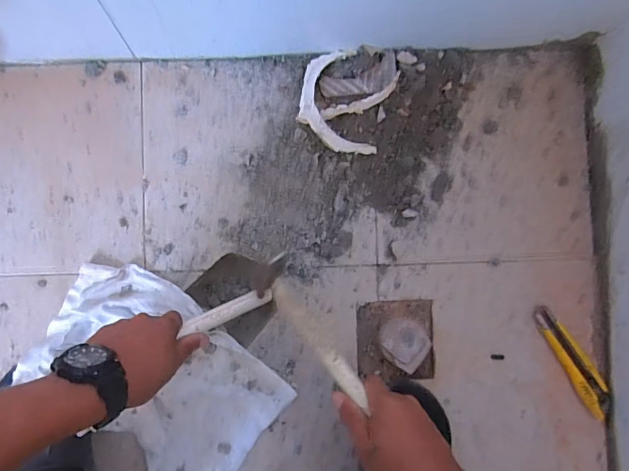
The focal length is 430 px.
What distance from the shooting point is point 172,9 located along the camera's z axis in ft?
1.44

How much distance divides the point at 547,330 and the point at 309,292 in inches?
12.65

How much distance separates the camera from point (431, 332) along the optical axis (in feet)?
1.91

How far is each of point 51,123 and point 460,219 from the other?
54.6cm

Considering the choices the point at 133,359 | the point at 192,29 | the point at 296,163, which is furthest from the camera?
the point at 296,163

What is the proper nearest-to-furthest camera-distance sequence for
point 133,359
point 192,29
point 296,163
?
point 133,359, point 192,29, point 296,163

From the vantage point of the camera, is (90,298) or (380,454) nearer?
(380,454)

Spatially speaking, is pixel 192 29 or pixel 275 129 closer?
pixel 192 29

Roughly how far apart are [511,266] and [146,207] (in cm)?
48.9

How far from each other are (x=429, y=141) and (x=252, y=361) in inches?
14.67

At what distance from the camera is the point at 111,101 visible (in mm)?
535

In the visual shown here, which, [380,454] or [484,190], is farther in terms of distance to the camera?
[484,190]

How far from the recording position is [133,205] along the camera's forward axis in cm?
53.2

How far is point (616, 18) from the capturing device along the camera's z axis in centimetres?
56.2

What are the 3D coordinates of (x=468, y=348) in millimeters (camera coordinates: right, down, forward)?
(205, 151, 586)

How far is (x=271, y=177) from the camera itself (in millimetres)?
552

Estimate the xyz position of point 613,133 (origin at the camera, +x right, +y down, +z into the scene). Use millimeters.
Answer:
(394, -136, 591)

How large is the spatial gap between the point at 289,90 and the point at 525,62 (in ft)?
1.12

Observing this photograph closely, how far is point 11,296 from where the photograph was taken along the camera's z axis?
1.675 ft

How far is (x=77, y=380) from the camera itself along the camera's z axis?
0.34m

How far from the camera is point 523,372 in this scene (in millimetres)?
587

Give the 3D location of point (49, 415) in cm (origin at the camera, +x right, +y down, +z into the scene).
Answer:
(-20.6, 14.0, 32.0)

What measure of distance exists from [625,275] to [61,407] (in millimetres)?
658
